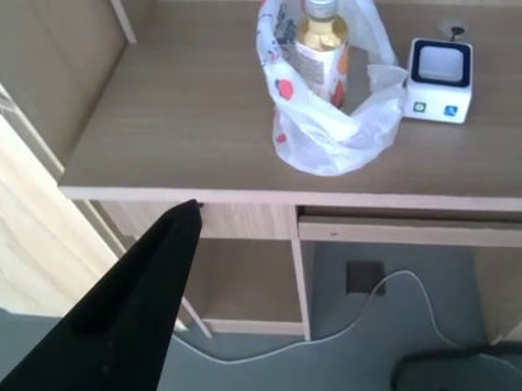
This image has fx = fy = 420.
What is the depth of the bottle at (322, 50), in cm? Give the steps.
True size ≈ 6.6 cm
Edge pixels: (297, 50), (348, 50)
Size in pixels = 348 − 297 = 51 px
Distance from the camera = focal length × true size / size in pixels = 420 × 6.6 / 51 = 54.4 cm
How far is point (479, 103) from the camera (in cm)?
65.7
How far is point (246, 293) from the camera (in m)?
1.117
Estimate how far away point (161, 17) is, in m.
0.792
